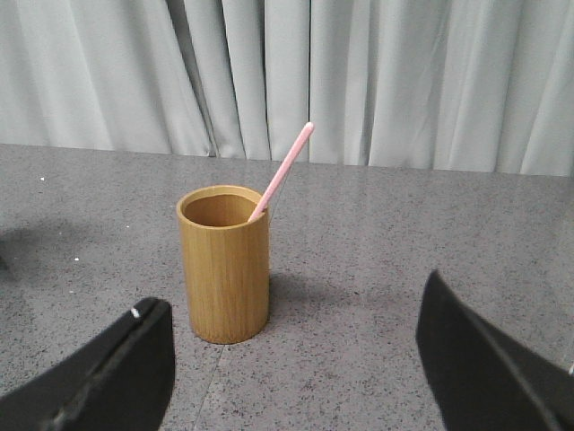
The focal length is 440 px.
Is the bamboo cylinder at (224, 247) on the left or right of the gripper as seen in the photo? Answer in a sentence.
For alignment with the bamboo cylinder at (224, 247), the direction of travel is left.
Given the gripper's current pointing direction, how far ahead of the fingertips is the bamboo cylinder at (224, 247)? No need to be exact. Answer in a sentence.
Counting only the direction the gripper points, the bamboo cylinder at (224, 247) is ahead of the jaw tips by 0.24 metres.
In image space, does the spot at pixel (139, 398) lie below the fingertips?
Yes.
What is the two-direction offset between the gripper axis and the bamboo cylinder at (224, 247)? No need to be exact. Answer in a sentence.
To line the gripper up with the bamboo cylinder at (224, 247) in its own frame, it should move 0.05 metres left and 0.09 metres down.
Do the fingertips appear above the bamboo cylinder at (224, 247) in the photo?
No.
